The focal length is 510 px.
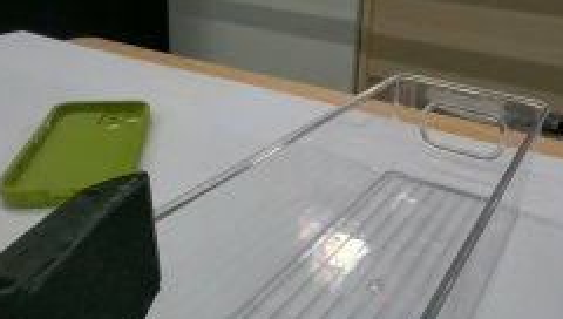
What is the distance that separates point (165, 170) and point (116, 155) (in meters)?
0.041

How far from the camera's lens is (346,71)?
5.345 feet

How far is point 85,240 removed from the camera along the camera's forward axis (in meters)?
0.074

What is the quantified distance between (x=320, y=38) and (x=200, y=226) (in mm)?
1502

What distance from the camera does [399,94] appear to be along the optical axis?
32.8 centimetres

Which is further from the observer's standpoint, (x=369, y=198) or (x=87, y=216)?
(x=369, y=198)

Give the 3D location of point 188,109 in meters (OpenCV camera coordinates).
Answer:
(-0.082, -0.046, 0.473)

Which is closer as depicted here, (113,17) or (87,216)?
(87,216)

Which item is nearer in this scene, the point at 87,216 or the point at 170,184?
the point at 87,216

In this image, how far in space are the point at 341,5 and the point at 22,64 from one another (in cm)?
113.5

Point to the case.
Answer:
(73, 151)

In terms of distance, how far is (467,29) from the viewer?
1.393m

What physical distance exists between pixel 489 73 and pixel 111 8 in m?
1.149

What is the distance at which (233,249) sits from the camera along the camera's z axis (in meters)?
0.222

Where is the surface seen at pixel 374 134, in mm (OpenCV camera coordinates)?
(61, -16, 328)

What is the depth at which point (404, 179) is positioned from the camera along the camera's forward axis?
35.0 centimetres

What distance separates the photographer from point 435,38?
1.456 metres

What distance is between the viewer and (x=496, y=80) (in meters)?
1.403
